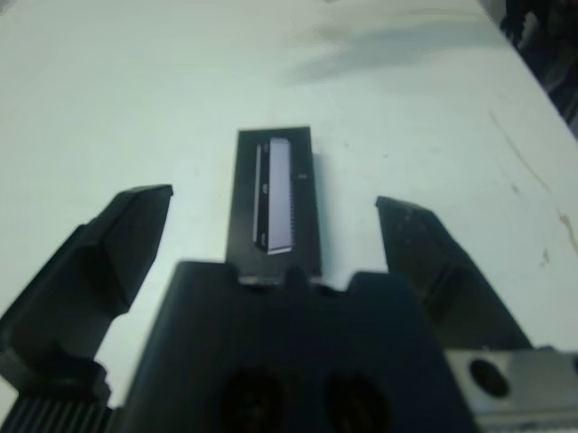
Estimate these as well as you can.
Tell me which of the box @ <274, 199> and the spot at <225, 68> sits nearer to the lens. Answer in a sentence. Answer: When the box @ <274, 199> and the spot at <225, 68> are compared by distance to the camera, the closer is the box @ <274, 199>.
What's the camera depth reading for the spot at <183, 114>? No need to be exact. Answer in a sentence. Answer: Relative to the camera, the spot at <183, 114> sits at a depth of 10 in.
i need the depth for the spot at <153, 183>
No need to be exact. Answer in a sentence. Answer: The spot at <153, 183> appears at a camera distance of 9 in.
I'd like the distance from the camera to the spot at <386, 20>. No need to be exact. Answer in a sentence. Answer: The estimated depth of the spot at <386, 20> from the camera is 12 in.
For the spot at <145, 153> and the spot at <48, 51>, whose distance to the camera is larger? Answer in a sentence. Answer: Of the spot at <145, 153> and the spot at <48, 51>, the more distant from the viewpoint is the spot at <48, 51>.
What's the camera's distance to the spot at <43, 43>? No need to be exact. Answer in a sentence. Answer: Seen from the camera, the spot at <43, 43> lies at a depth of 15 in.
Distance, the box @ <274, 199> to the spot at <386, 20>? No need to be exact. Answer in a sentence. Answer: The box @ <274, 199> and the spot at <386, 20> sit about 11 in from each other.
